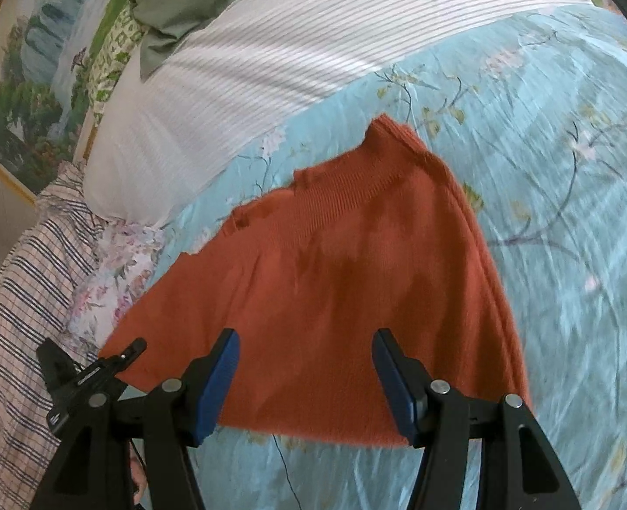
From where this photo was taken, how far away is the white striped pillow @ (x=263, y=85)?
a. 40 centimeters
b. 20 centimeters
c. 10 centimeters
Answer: a
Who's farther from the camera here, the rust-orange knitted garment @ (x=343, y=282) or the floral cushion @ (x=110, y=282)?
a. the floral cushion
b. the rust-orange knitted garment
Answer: a
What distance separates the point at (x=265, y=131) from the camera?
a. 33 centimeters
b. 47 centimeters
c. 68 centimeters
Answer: b
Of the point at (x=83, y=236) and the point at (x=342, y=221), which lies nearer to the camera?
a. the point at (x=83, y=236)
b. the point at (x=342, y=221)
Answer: b
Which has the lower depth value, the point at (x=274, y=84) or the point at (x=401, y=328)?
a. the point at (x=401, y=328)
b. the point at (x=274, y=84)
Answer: a
